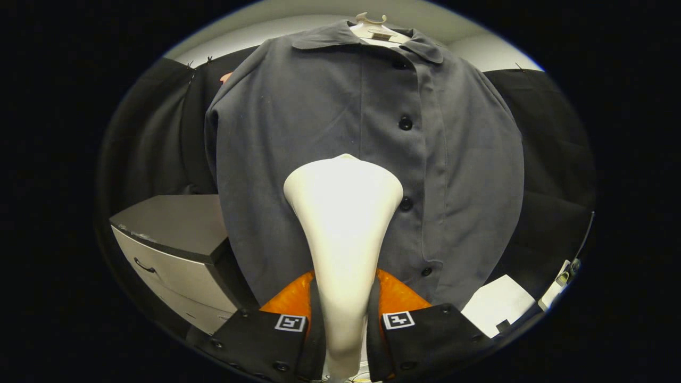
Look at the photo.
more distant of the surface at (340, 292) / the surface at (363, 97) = surface at (363, 97)
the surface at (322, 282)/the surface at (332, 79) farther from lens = surface at (332, 79)
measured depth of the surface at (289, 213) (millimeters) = 175
